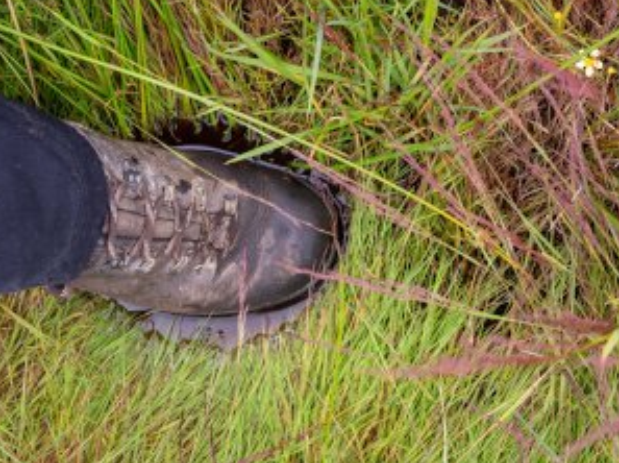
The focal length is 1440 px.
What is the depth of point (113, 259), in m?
0.958
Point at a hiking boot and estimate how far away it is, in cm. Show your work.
Position in the image: (207, 230)
Edge pixels: (105, 222), (340, 242)
Size in pixels = √((340 - 105)² + (242 - 222)²) = 236 px
True size ≈ 17.0 cm
Distance = focal length × true size / size in pixels = 1440 × 17.0 / 236 = 103.7 cm
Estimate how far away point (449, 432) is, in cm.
101.9
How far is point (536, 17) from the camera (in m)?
0.969
